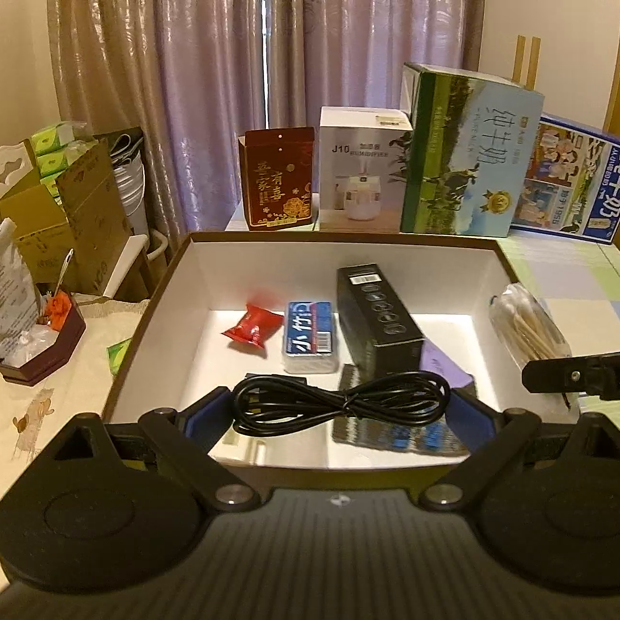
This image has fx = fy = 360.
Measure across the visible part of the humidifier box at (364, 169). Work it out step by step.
Physical span ≈ 13.1 cm
Endpoints: (319, 168), (406, 171)
Span in pixels = √((406 - 319)² + (171 - 168)²) = 87 px
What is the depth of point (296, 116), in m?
1.269
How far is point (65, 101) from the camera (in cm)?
108.2
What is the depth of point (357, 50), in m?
1.101
